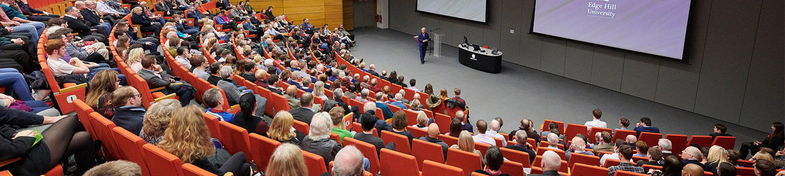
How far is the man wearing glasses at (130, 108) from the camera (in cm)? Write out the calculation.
Endpoints: (130, 86), (130, 132)
Actual span: about 33.7 cm
Apparent span = 132 - 86 = 46 px
Focal length: about 430 px
Depth = focal length * actual span / apparent span = 430 * 33.7 / 46 = 315.0 cm
